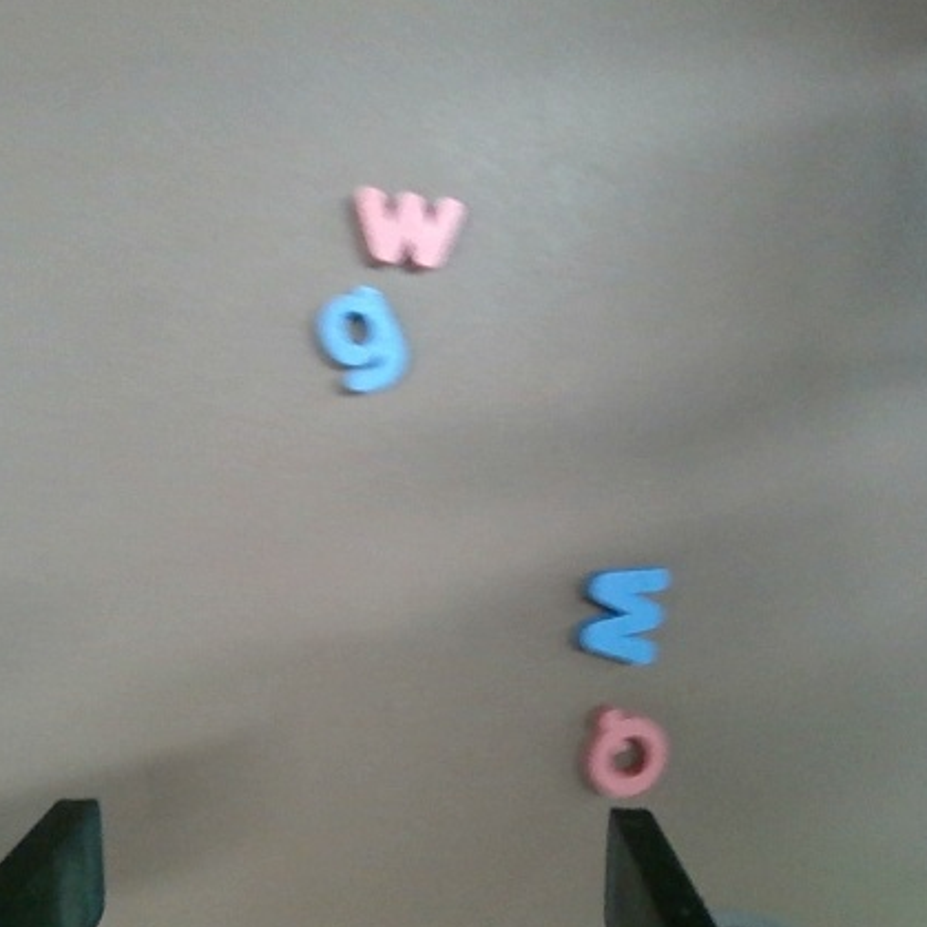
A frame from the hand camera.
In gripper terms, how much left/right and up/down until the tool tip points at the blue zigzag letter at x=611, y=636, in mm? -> 89 millimeters right; 4 millimeters up
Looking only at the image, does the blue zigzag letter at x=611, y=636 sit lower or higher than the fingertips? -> higher
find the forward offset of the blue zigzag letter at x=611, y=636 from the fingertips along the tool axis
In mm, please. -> 171 millimeters
